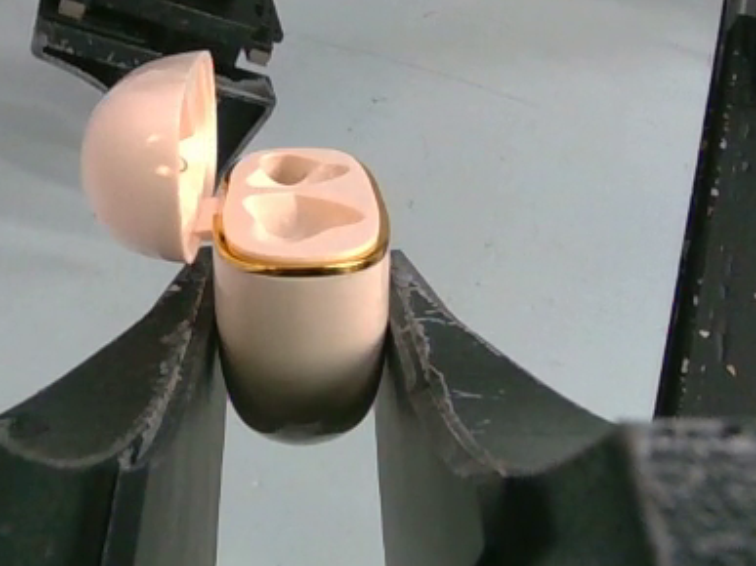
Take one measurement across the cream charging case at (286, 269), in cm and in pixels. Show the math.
Real span ≈ 5.0 cm
Opposite edges: (141, 68), (374, 390)
Apparent span = sqrt((374 - 141)^2 + (390 - 68)^2) = 397 px
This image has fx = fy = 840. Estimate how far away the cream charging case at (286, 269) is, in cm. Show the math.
Depth = focal length * real span / apparent span = 840 * 5.0 / 397 = 10.6 cm
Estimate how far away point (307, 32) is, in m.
0.517
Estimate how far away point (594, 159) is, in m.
0.478
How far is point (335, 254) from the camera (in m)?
0.098
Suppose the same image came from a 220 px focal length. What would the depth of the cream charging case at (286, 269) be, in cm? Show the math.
Depth = focal length * real span / apparent span = 220 * 5.0 / 397 = 2.8 cm
